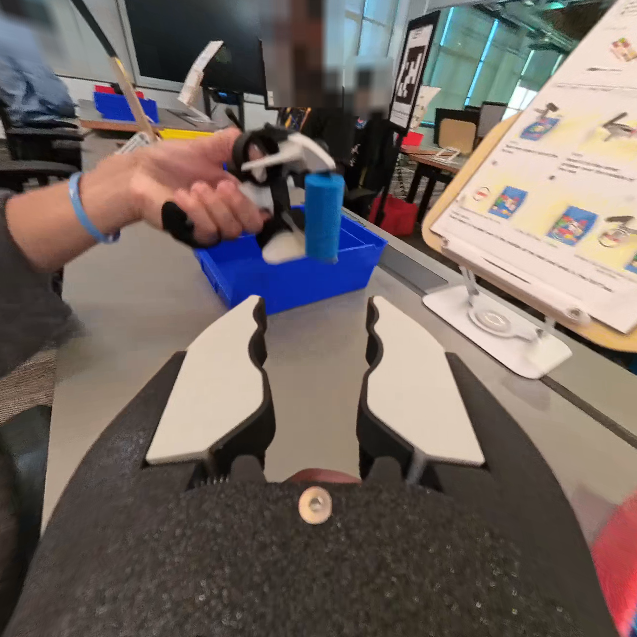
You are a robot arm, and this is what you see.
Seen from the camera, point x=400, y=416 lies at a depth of 7.0 cm.
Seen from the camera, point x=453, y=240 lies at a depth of 43.5 cm.
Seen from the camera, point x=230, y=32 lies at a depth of 283.6 cm.
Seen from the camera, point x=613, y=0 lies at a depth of 334.4 cm.
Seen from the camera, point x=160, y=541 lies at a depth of 4.5 cm.
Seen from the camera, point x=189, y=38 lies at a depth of 274.6 cm.
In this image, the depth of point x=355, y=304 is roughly 50.1 cm.
